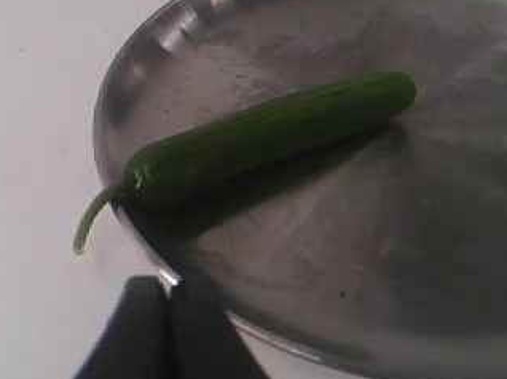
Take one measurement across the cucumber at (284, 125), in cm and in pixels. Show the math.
True size ≈ 14.5 cm
Edge pixels: (87, 210), (405, 74)
Size in the image = √((405 − 87)² + (210 − 74)²) = 346 px
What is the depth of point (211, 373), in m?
0.087
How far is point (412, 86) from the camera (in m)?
0.328
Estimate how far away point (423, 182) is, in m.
0.304
